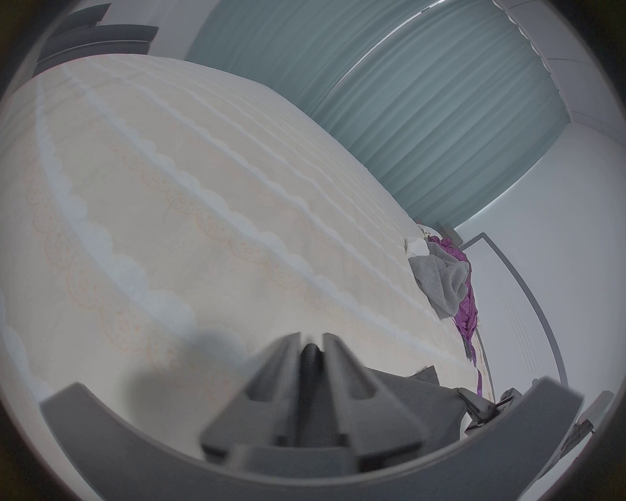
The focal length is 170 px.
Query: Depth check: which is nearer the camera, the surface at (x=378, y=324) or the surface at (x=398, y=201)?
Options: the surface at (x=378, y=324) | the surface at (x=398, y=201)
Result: the surface at (x=378, y=324)
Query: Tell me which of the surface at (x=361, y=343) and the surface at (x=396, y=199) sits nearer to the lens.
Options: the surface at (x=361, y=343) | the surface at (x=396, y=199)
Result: the surface at (x=361, y=343)
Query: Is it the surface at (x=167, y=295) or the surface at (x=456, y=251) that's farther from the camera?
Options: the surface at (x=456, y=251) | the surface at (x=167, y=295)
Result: the surface at (x=456, y=251)
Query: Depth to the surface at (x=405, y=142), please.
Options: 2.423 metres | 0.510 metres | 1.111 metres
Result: 1.111 metres
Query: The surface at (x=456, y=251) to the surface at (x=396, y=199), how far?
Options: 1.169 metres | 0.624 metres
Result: 1.169 metres
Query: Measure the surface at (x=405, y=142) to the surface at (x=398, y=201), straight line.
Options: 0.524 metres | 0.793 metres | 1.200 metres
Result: 0.524 metres
